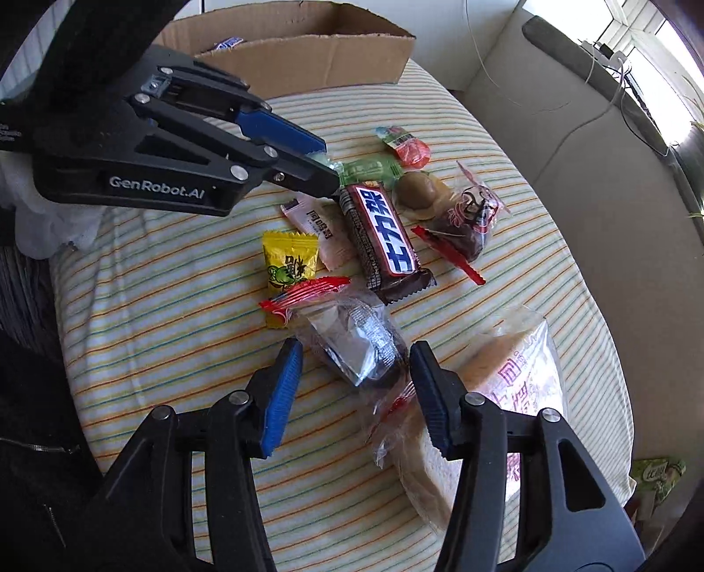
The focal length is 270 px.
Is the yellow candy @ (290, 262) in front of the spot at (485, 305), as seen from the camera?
yes
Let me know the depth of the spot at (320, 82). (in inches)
7.6 in
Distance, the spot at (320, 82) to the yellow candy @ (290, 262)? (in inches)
7.1 in
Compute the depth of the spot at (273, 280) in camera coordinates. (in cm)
12.2 cm
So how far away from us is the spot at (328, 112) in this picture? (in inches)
7.6 in
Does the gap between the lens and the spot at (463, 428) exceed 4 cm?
yes
